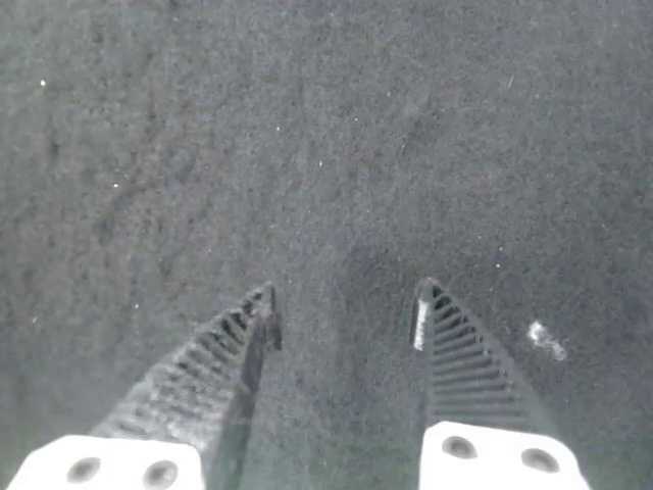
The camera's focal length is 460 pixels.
Quick one: depth of the surface at 50,428? I need it in cm. Answer in a sentence.
Answer:
The surface at 50,428 lies at roughly 15.7 centimeters from the camera.
From the surface at 50,428, how far is the surface at 552,198? I need it in cm. Answer in a sentence.
Answer:
The surface at 552,198 lies at a distance from the surface at 50,428 of about 18.3 centimeters.
How far from the camera would you say the surface at 282,80 is? I need it in cm. Answer in a sentence.
Answer:
In this image, the depth of the surface at 282,80 is roughly 15.7 centimeters.
please estimate depth for the surface at 552,198
I need it in cm. Answer in a sentence.
Answer:
The surface at 552,198 sits 14.8 centimeters from the camera.
What's the z-distance of the surface at 369,105 from the camera? I need it in cm. Answer in a sentence.
Answer:
The surface at 369,105 lies at roughly 15.4 centimeters from the camera.
depth from camera for the surface at 296,15
I need it in cm. Answer in a sentence.
Answer:
In camera coordinates, the surface at 296,15 has a depth of 15.8 centimeters.
